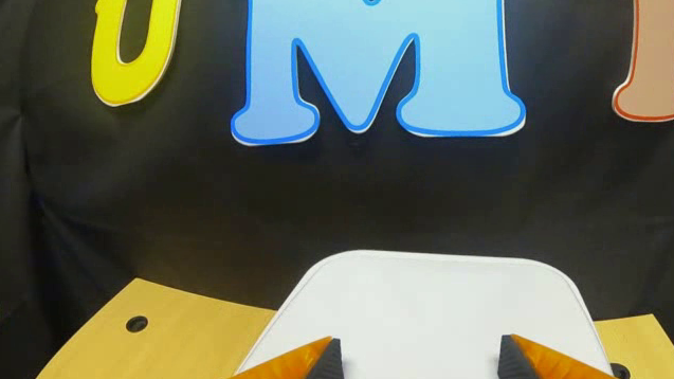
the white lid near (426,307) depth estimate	19.8 cm
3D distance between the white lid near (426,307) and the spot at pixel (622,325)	51.2 cm
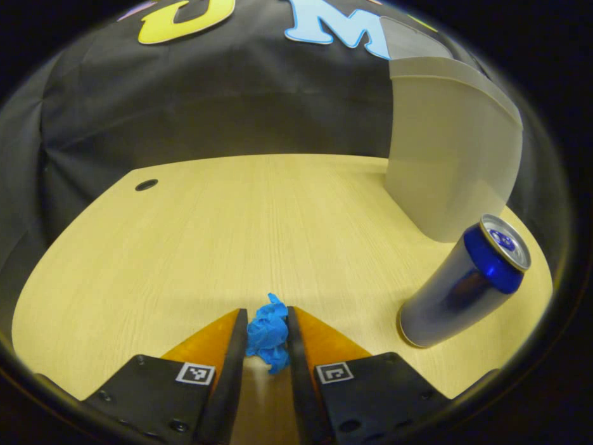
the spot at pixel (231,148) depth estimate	49.6 cm
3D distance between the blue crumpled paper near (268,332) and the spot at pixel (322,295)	8.0 cm
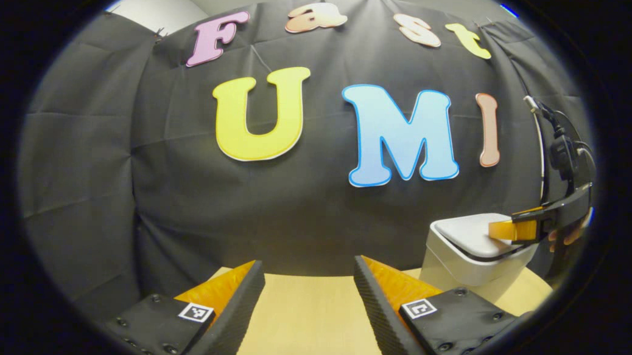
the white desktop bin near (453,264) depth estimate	23.8 cm
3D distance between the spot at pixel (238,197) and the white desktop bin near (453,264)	60.8 cm
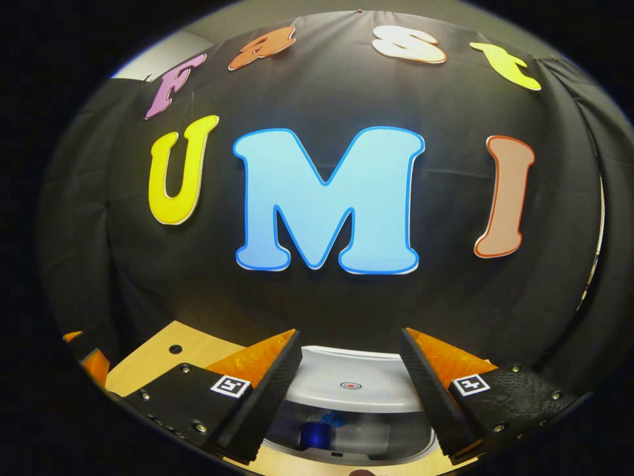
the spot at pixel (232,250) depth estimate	41.7 cm
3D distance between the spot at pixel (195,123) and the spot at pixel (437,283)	69.0 cm
